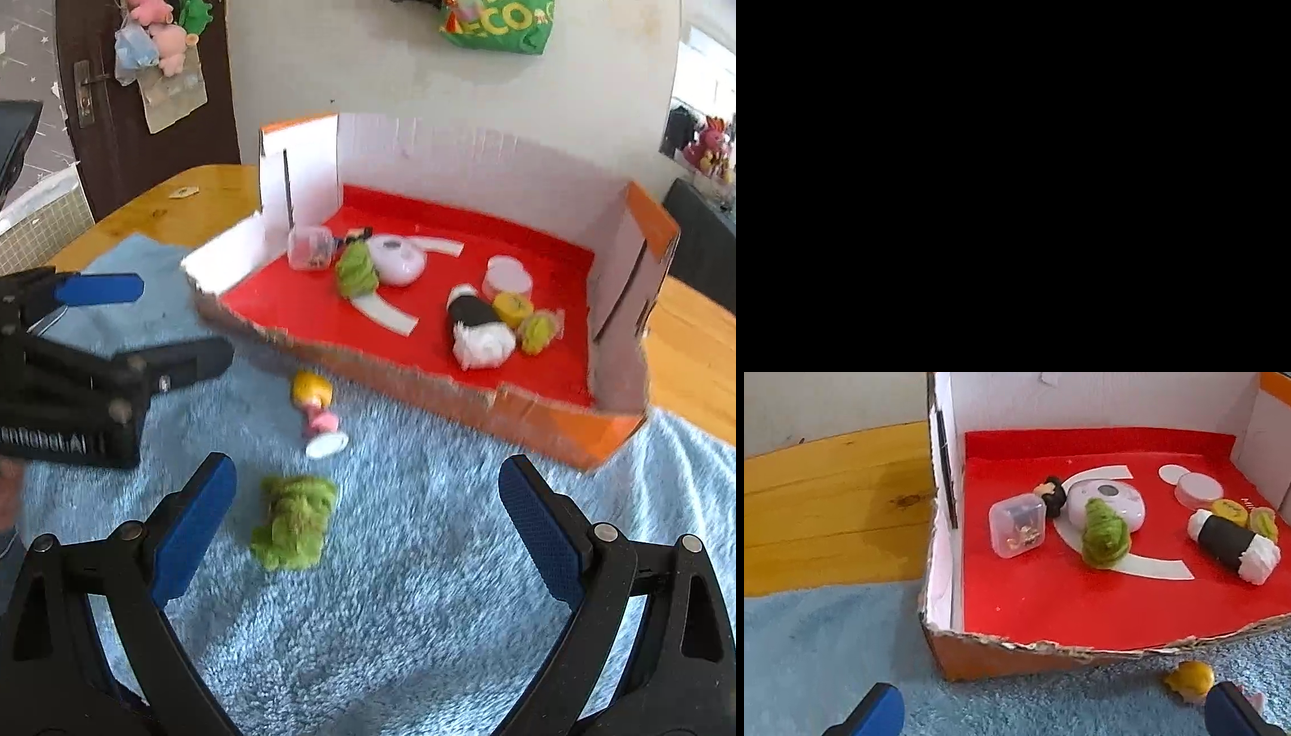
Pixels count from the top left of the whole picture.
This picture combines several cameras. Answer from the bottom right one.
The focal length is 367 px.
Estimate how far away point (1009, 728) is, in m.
0.15
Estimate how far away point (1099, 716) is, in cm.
15.7
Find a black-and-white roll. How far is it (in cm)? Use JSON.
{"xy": [1233, 546], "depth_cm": 21.2}
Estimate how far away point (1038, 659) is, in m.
0.14
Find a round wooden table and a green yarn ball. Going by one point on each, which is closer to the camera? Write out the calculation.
Round wooden table: at (802, 513), depth: about 25.7 cm
Green yarn ball: at (1104, 540), depth: about 19.7 cm
Compare the depths: 19.7 < 25.7
Closer to the camera: green yarn ball
